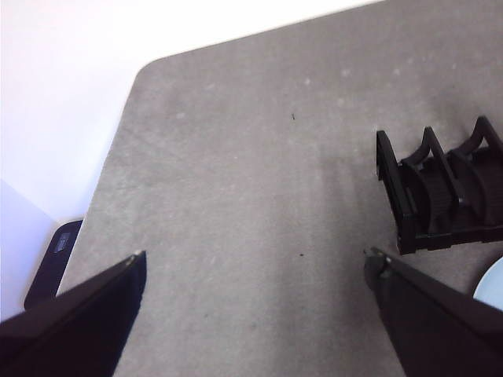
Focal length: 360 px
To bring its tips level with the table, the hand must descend 27.2 cm.
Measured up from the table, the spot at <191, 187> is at 0.0 cm.
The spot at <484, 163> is 1.7 cm above the table.
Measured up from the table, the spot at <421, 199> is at 2.0 cm.
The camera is 38.9 cm above the table.
